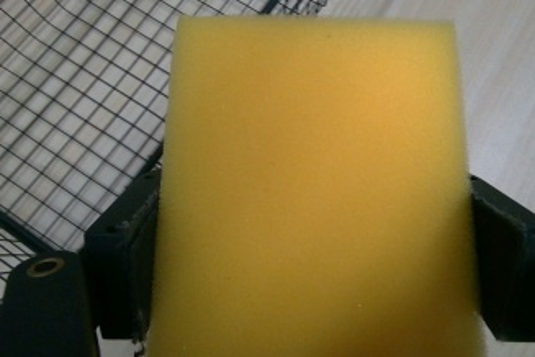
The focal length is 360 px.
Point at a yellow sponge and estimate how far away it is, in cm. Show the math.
Location: (314, 256)
Endpoints: (162, 188), (467, 188)
Span in pixels = 467 − 162 = 305 px
Actual span ≈ 6.5 cm
Depth = focal length × actual span ÷ span in pixels = 360 × 6.5 ÷ 305 = 7.7 cm
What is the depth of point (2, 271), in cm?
19.5
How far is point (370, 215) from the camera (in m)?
0.073
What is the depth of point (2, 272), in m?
0.192
